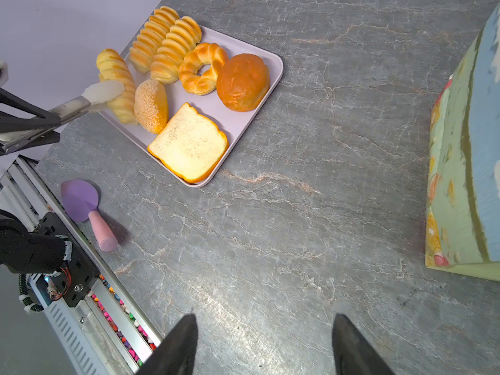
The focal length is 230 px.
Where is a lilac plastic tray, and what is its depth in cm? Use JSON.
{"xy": [231, 121], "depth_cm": 41.2}
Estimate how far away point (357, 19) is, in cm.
40.1
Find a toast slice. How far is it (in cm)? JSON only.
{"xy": [190, 145], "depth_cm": 39.5}
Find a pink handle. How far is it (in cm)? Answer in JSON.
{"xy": [106, 239], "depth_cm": 37.8}
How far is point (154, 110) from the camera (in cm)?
42.1
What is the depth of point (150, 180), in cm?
43.4
